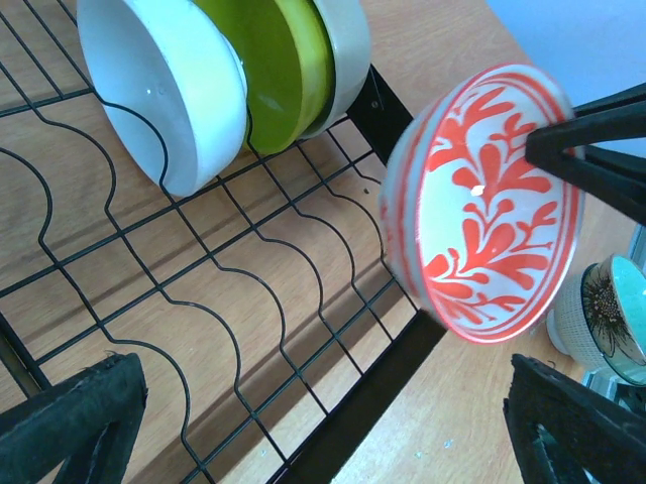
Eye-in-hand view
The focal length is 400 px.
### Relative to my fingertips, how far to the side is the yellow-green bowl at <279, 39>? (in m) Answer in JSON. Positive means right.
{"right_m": -0.026}

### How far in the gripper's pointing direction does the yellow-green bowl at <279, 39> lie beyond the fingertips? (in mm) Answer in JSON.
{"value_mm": 175}

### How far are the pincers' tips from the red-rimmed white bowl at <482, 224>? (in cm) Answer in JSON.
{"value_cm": 14.8}

